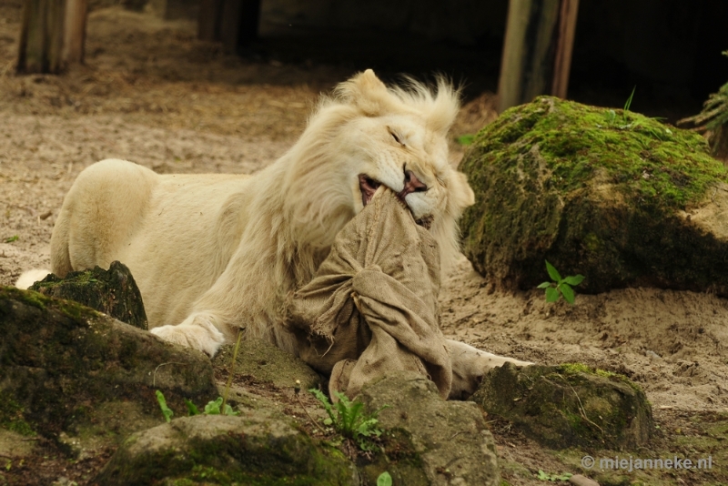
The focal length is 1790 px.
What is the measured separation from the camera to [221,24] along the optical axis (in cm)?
2795

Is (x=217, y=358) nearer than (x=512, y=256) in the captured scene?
Yes

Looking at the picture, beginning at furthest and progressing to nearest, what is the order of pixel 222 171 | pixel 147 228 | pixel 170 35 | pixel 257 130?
pixel 170 35, pixel 257 130, pixel 222 171, pixel 147 228

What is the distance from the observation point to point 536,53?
18391 millimetres

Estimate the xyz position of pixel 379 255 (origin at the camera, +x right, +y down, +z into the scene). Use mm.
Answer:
(66, 51, 7430)

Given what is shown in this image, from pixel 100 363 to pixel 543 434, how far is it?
2068 mm

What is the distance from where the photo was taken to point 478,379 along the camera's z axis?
8023mm

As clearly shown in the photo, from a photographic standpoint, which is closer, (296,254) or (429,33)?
(296,254)

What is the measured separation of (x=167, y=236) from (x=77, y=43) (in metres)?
12.4

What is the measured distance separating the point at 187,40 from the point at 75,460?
24.0m

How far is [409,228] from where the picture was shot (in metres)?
7.54

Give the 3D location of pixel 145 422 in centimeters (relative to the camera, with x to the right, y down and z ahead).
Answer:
(-63, 52, 518)

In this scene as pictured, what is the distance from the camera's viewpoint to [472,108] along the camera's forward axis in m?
21.9

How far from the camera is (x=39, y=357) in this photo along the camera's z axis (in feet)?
16.8

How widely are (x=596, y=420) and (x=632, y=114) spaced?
5.18 metres

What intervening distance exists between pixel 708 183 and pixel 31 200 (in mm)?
5857

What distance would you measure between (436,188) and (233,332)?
3.71 feet

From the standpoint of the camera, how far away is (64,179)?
14906 millimetres

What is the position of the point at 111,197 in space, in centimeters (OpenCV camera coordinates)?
(-155, -28, 1099)

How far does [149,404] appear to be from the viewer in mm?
5309

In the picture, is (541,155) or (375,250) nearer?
(375,250)

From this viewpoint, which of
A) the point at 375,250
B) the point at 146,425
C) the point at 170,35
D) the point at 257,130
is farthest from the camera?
the point at 170,35

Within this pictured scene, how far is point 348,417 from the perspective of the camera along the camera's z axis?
537 centimetres
